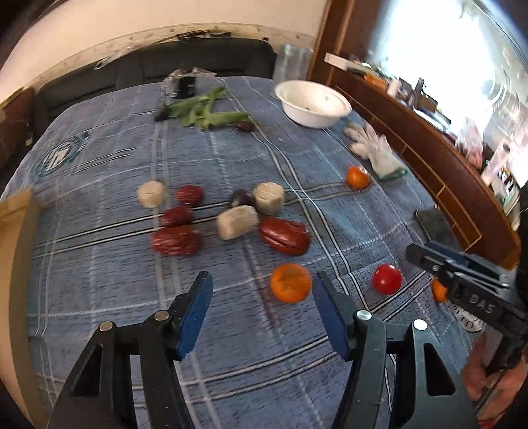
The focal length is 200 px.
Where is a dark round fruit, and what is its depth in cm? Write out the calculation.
Position in the image: (241, 197)
Endpoints: (230, 198), (254, 197)
Apparent span = √((254 - 230)² + (198 - 197)²) = 24 px
Real span ≈ 2.3 cm
Distance = focal length × real span / apparent span = 200 × 2.3 / 24 = 19.2 cm
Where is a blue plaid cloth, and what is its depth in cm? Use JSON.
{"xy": [263, 365], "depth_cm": 12.3}
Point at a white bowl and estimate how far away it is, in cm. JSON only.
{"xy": [312, 105], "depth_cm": 38.3}
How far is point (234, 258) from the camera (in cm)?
17.5
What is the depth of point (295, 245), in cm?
17.1
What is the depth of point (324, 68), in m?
0.937
